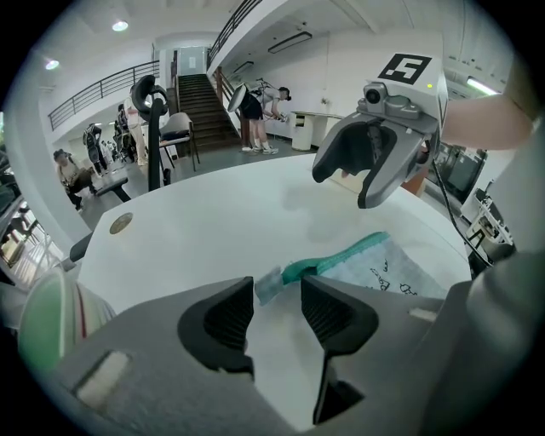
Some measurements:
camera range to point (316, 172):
14.6 centimeters
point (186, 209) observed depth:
19.4 centimeters
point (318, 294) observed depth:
7.0 centimeters
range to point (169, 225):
16.6 centimeters
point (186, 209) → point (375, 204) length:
25.5 centimeters
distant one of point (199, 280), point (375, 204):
point (199, 280)
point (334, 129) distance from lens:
14.1 centimeters
